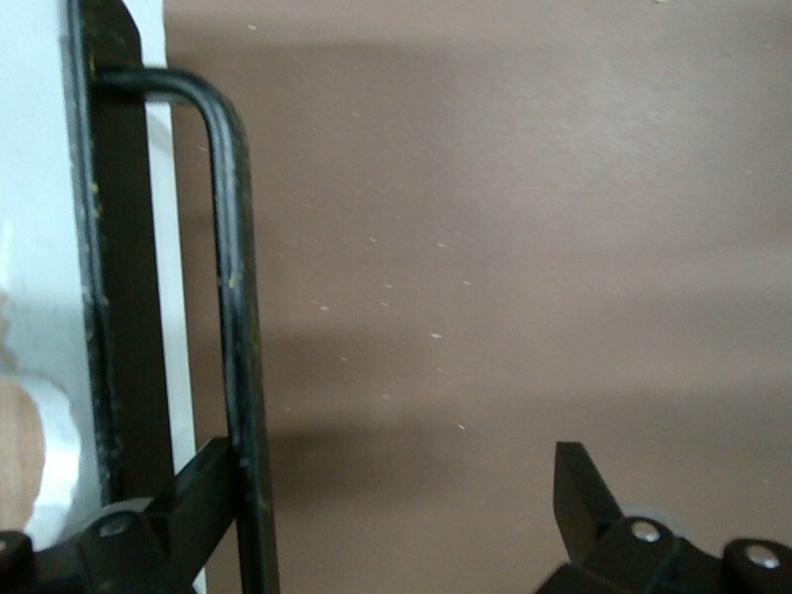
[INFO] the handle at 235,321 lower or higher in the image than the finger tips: Higher.
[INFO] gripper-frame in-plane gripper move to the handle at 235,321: Left: 3.8 cm; up: 5.3 cm.
